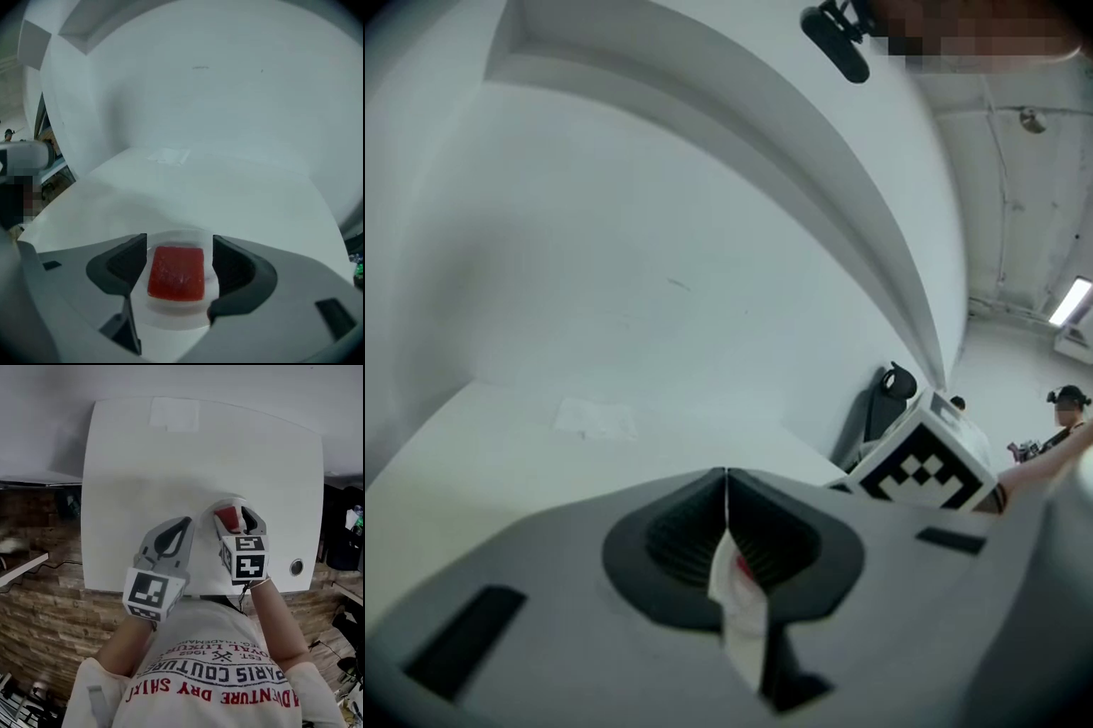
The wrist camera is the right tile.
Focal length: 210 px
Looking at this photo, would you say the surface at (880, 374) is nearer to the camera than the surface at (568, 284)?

no

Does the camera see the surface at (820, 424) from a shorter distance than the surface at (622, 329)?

no

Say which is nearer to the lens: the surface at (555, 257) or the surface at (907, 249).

the surface at (555, 257)

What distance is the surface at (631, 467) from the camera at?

approximately 0.279 metres

